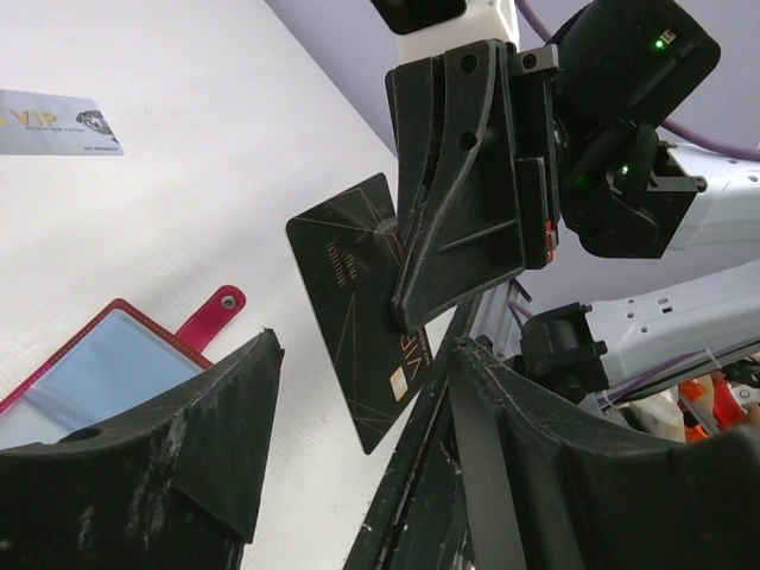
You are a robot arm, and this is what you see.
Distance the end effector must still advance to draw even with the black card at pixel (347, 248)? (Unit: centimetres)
2.4 cm
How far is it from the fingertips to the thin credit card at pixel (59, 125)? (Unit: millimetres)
318 mm
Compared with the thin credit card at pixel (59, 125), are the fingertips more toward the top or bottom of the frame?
Bottom
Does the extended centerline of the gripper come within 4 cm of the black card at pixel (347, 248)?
Yes
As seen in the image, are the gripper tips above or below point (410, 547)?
Above
